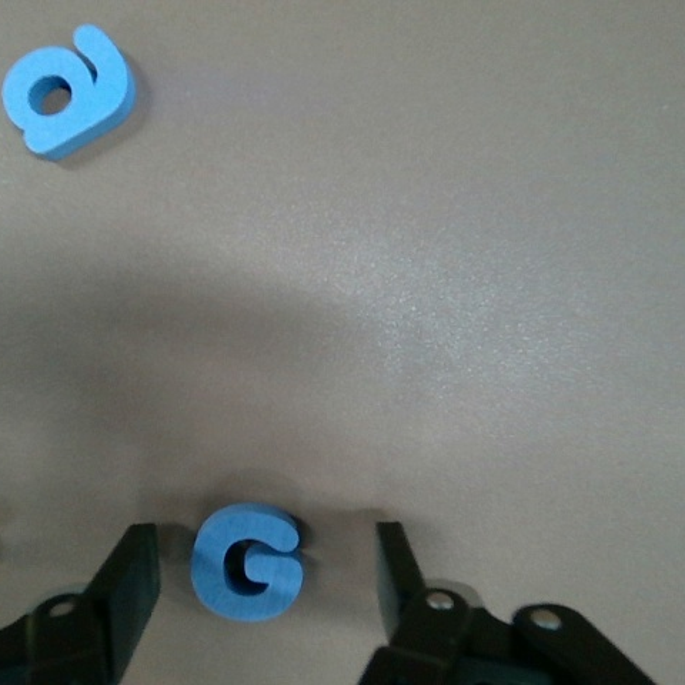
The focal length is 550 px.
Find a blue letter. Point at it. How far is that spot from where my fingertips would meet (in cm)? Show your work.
Where the fingertips would meet: pixel (266, 545), depth ≈ 16.4 cm
Blue letter: pixel (257, 591), depth ≈ 15.3 cm
Forward = object depth − fingertip depth = 15.3 − 16.4 = -1.1 cm
Right of the fingertips ≈ -0.2 cm
Down from the fingertips ≈ 0.9 cm
Straight-line distance = √(forward² + right² + down²) = √((-1.1)² + (-0.2)² + 0.9²) = 1.4 cm
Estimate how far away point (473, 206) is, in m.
0.154
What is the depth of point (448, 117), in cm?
15.2
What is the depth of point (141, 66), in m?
0.148
